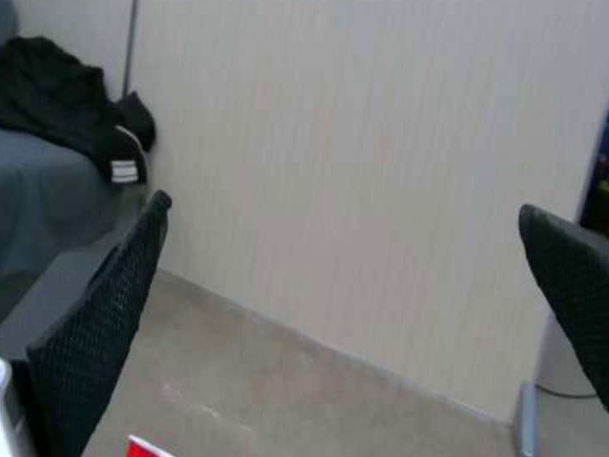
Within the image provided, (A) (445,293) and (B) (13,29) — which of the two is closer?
(A) (445,293)

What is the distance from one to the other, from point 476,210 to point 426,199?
0.12 metres

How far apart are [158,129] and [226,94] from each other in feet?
0.76

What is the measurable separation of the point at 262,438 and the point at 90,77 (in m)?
0.92

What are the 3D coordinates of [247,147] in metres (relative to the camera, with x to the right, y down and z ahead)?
(-0.158, -0.171, 1.167)

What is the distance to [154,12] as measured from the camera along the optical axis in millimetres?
1193

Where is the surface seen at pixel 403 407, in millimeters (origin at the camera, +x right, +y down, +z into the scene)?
(244, 331, 1015)

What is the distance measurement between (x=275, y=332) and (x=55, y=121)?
2.306 ft

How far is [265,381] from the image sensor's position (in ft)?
3.17

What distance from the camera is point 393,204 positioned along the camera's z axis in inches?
42.37

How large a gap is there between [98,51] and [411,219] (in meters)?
0.99

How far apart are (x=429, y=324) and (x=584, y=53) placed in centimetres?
60.4

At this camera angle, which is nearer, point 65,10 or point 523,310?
point 523,310

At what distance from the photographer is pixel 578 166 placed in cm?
95.3

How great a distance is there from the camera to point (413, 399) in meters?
1.06

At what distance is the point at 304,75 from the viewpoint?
1100 millimetres

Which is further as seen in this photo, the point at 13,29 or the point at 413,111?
the point at 13,29

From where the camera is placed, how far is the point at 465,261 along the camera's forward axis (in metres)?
1.04

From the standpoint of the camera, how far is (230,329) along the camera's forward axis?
111.0 centimetres

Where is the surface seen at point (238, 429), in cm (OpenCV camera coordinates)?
(-12.8, 29.6, 81.4)

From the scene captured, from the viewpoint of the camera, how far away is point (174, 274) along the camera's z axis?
4.205ft
